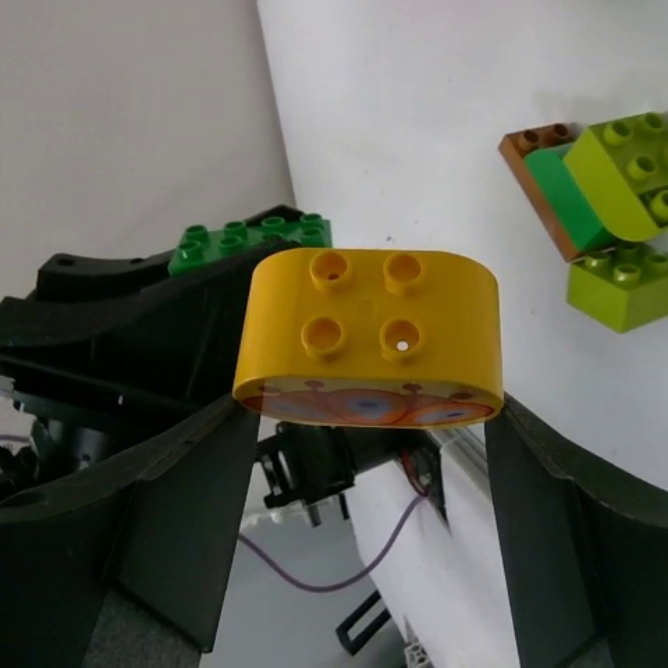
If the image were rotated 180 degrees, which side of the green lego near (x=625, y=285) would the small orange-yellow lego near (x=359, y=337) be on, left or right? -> right
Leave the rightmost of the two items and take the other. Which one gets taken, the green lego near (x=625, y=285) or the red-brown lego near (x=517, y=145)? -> the red-brown lego
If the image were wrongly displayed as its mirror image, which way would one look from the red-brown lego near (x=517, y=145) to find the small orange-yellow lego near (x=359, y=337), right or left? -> right
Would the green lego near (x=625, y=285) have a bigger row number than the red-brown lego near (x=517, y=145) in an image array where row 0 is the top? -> yes
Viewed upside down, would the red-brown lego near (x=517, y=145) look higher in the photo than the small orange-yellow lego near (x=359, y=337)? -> no
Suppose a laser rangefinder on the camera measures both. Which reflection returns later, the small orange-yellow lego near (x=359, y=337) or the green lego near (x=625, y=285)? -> the green lego
